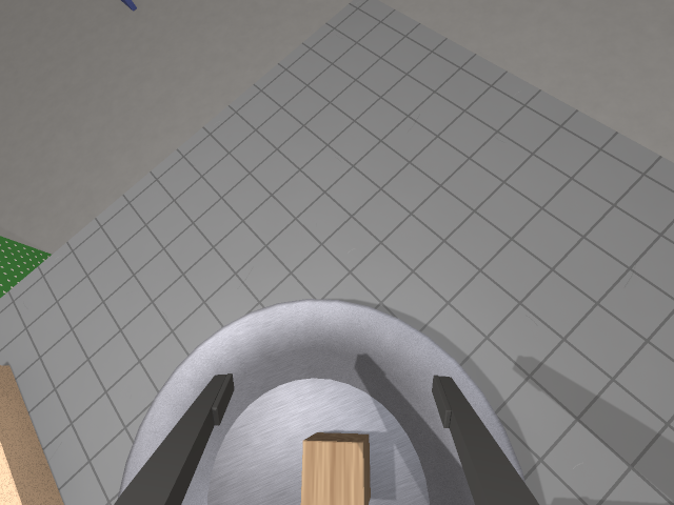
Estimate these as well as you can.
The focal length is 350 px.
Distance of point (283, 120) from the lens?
Close to 36 centimetres.
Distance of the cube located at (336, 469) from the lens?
Close to 21 centimetres.
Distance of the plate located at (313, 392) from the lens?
Close to 27 centimetres.
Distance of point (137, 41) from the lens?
Close to 193 centimetres.
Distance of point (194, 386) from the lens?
Close to 27 centimetres.
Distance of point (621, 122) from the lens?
Close to 127 centimetres.
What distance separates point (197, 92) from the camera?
171 centimetres or so.
